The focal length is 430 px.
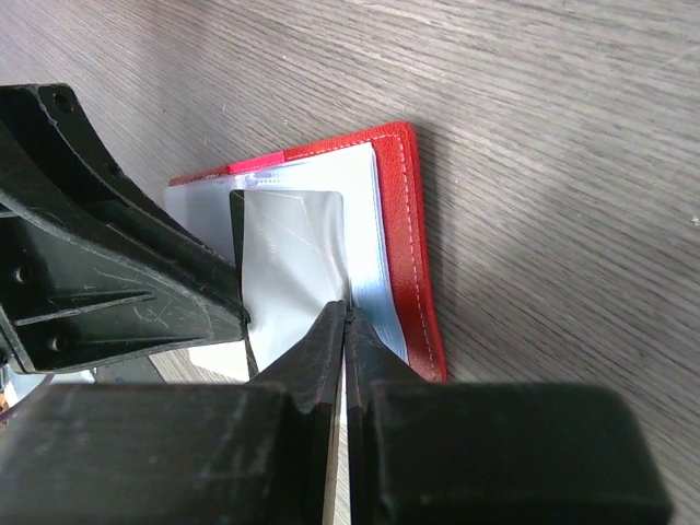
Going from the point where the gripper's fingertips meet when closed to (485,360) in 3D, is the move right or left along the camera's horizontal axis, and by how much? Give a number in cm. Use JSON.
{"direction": "right", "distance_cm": 4.2}

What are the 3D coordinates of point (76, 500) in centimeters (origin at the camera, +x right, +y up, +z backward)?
(-1.9, -1.6, -2.9)

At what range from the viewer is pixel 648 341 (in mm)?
98

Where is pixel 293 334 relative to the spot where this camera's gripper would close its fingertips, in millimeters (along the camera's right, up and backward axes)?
(-20, -10, -17)

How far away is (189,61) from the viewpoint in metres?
0.203

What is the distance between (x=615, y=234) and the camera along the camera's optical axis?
99 mm

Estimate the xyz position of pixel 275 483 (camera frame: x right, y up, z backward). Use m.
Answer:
(-0.007, -0.022, -0.041)

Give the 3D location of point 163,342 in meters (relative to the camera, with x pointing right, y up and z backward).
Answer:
(-0.073, -0.031, -0.165)

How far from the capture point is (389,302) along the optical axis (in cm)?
13.8

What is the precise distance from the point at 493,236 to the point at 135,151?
23.1 cm

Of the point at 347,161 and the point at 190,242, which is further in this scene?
the point at 190,242

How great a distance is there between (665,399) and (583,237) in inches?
1.63

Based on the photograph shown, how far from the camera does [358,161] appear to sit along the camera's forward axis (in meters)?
0.135

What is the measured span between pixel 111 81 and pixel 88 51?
0.040 metres

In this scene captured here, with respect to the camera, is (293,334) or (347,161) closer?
(347,161)

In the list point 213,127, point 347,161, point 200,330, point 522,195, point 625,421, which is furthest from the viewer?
point 213,127

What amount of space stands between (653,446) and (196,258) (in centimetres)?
15.8

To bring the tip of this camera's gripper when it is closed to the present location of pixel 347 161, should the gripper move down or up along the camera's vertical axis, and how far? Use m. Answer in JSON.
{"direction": "up", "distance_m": 0.050}

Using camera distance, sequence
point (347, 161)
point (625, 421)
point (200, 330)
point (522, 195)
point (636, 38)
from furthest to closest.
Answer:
point (200, 330), point (347, 161), point (522, 195), point (636, 38), point (625, 421)

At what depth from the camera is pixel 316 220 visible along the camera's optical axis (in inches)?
5.90

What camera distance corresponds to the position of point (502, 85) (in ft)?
0.360

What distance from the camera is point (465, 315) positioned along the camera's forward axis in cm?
12.9

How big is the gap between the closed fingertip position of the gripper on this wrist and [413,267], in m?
0.033

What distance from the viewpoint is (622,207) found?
97 millimetres

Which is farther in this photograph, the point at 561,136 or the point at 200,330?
the point at 200,330

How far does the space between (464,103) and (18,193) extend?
13.8cm

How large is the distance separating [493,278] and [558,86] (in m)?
0.051
